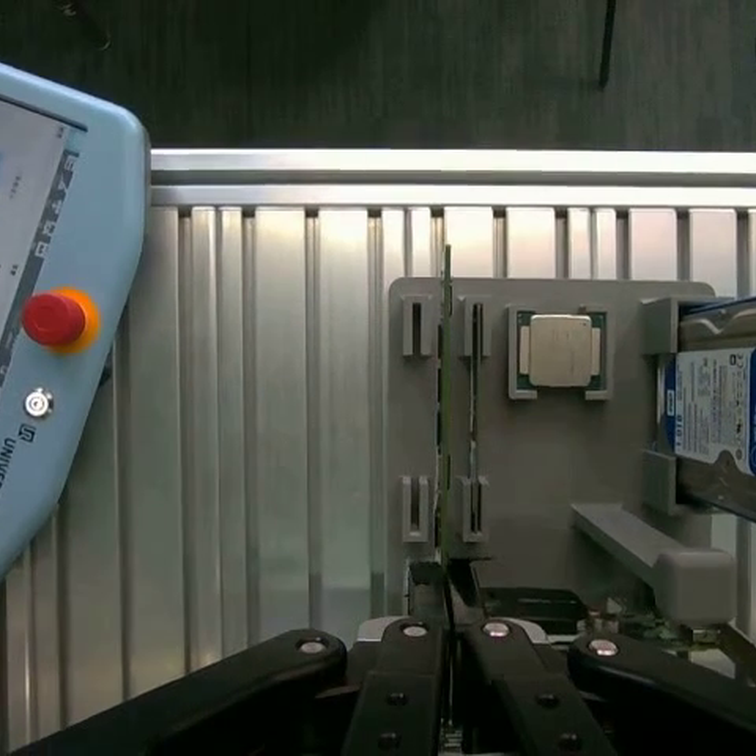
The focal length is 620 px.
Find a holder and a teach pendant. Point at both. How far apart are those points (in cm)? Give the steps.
Holder: pixel (589, 473), depth ~ 39.2 cm
Teach pendant: pixel (7, 315), depth ~ 35.1 cm
Difference in the image plane ~ 35.7 cm
Depth difference = 39.2 - 35.1 = 4.1 cm
Distance = sqrt(difference in the image plane**2 + depth difference**2) = sqrt(35.7**2 + 4.1**2) = 35.9 cm
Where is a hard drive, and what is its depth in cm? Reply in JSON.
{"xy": [747, 418], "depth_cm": 28.9}
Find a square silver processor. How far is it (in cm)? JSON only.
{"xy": [559, 350], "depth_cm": 37.6}
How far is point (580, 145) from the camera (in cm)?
126.7
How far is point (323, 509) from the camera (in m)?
0.394
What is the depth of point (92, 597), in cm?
38.9
